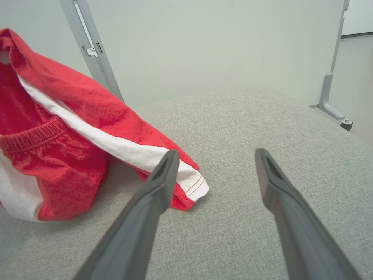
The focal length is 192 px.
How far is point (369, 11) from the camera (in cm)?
295.8
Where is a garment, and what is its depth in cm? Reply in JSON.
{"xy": [39, 129], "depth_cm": 17.7}
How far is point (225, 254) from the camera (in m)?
0.185
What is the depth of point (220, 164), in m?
0.272
